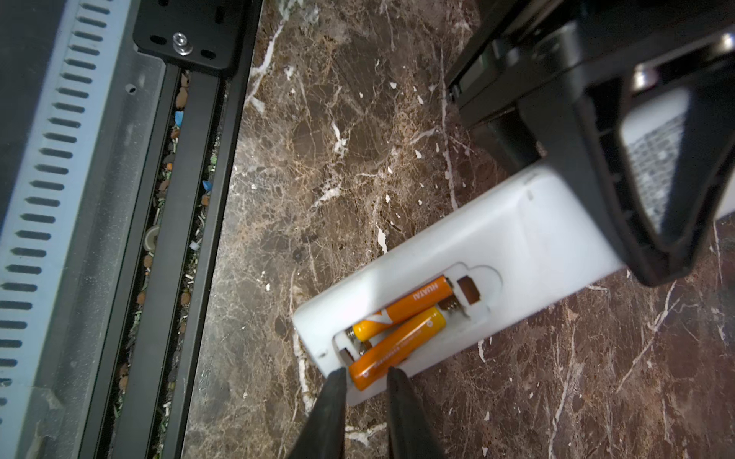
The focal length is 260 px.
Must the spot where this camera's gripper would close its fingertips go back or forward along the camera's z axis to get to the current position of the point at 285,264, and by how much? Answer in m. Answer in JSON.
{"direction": "forward", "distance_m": 0.121}

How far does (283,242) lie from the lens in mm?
217

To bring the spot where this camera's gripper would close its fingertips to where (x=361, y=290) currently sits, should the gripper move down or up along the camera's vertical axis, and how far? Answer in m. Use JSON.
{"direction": "up", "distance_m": 0.031}

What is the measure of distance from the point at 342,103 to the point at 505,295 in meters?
0.213

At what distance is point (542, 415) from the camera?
0.261 metres

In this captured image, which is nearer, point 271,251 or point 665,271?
point 665,271

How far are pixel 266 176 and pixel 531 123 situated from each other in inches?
7.61

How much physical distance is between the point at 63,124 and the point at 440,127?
30.7cm

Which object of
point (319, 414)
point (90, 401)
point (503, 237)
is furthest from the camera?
point (90, 401)

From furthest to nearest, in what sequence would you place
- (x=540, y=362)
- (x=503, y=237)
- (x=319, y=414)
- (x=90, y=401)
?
(x=540, y=362)
(x=90, y=401)
(x=503, y=237)
(x=319, y=414)

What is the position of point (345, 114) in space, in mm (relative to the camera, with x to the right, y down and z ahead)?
(-18, -108, 242)

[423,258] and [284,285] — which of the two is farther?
[284,285]

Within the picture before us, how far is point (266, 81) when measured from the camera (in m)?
0.227

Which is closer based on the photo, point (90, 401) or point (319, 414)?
point (319, 414)

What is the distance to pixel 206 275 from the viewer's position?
0.200 meters

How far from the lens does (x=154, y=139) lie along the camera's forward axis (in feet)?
0.655

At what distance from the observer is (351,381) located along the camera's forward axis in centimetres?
10.6

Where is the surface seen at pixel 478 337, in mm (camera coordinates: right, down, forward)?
(46, 38, 104)

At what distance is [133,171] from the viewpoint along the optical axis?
0.194 metres

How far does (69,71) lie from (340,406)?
28.6 cm

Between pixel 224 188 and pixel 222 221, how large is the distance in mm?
25

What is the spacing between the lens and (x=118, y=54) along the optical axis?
7.81 inches

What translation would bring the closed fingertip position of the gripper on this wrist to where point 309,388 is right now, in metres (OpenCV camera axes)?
(-0.044, 0.065, 0.115)

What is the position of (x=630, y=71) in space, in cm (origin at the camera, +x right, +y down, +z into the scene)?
(6.5, -3.8, 6.3)

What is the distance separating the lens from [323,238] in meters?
0.225

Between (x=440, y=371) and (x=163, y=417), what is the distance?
22.3 cm

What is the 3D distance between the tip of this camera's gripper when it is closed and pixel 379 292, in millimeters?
32
